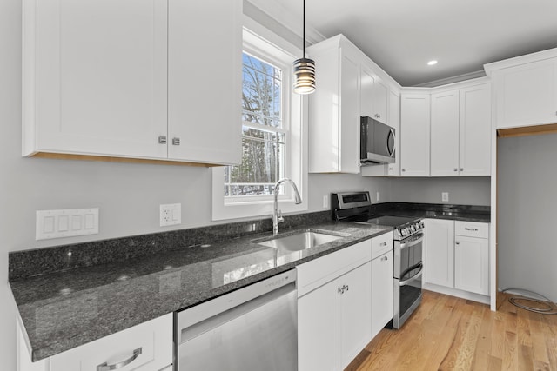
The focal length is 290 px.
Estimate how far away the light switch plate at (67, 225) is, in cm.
119.2
